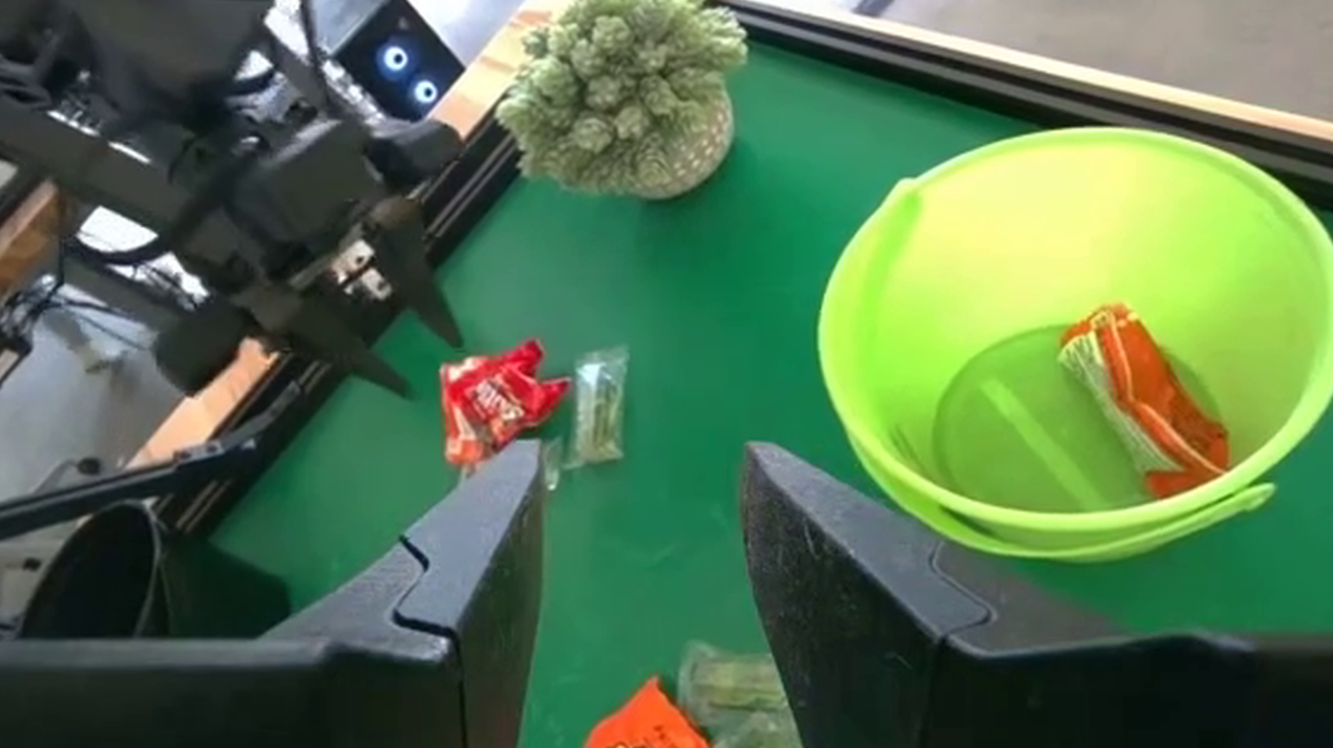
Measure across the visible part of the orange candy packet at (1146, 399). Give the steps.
Real size ≈ 3.1 cm
Endpoints: (1114, 422), (1176, 379)
Size in pixels = √((1176 − 1114)² + (422 − 379)²) = 75 px
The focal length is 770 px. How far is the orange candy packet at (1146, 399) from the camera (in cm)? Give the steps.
Distance = focal length × real size / size in pixels = 770 × 3.1 / 75 = 31.8 cm
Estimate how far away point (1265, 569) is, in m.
0.28
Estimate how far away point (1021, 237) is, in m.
0.31
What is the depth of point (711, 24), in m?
0.45
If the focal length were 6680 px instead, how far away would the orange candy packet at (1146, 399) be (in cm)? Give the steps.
Distance = focal length × real size / size in pixels = 6680 × 3.1 / 75 = 276.1 cm
